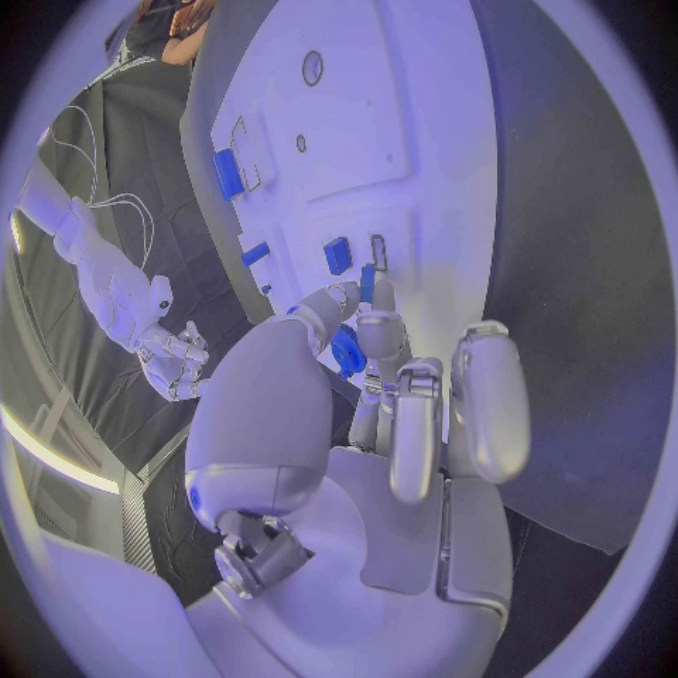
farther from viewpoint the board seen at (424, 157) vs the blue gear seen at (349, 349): The blue gear.
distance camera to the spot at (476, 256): 9.2cm.
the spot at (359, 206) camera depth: 13.0cm.
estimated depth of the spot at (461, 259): 10.0cm.
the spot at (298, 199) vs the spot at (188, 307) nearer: The spot at (298, 199).
